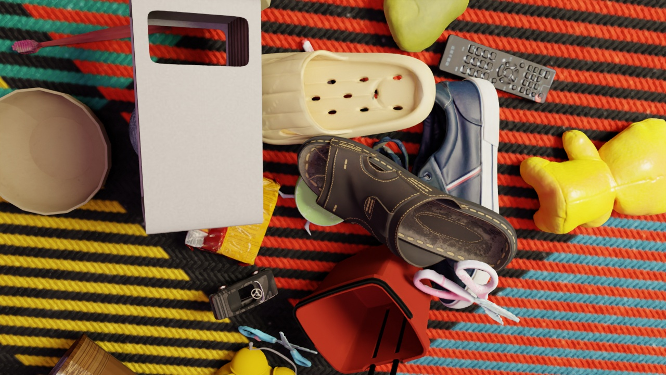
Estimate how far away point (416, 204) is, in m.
0.497
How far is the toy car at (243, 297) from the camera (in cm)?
63.6
